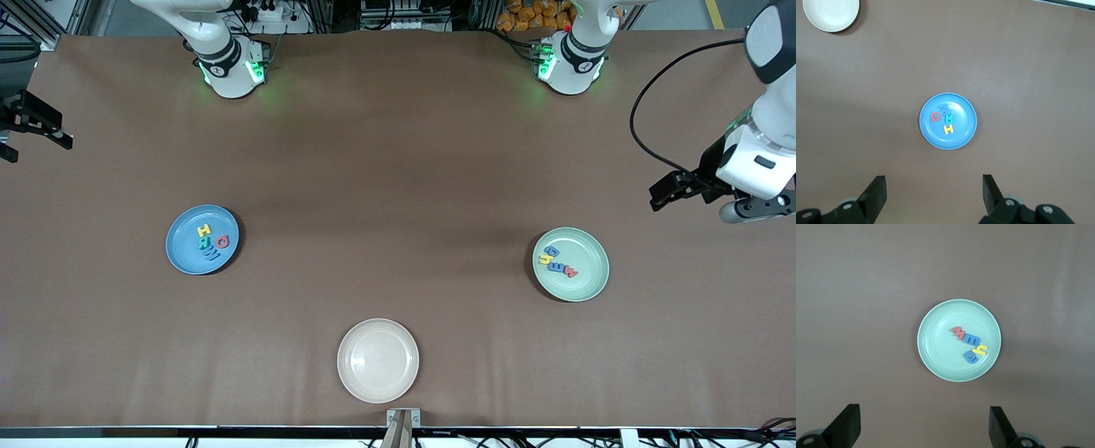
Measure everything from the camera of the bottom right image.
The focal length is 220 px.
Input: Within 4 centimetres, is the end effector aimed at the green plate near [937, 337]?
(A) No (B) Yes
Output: B
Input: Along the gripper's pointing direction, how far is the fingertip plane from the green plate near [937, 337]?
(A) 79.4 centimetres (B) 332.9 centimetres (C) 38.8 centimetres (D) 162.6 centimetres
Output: C
